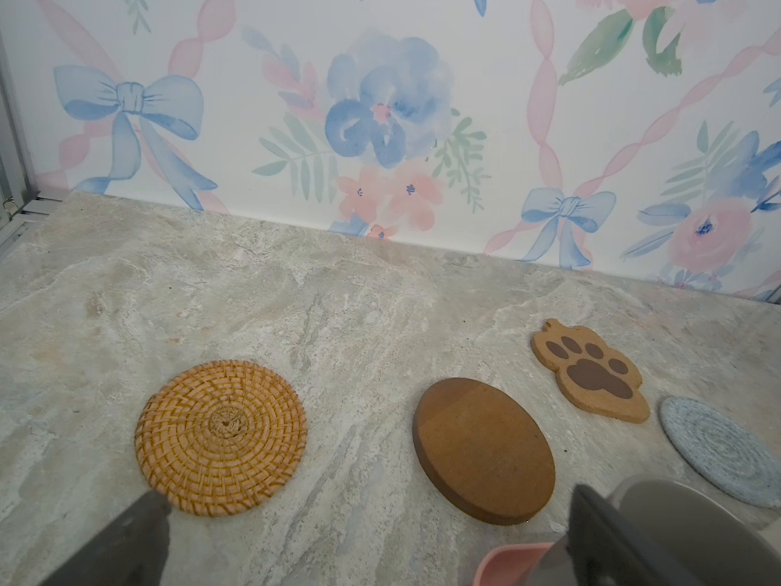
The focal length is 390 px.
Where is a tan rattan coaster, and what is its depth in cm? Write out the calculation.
Position in the image: (220, 436)
Edges: (174, 378), (270, 496)
Apparent size = sqrt((270 - 174)**2 + (496 - 378)**2) = 152 px
True size ~ 10.5 cm
Distance = focal length * true size / apparent size = 390 * 10.5 / 152 = 26.9 cm
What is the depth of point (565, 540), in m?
0.183
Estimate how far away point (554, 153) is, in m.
0.518
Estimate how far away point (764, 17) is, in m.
0.456
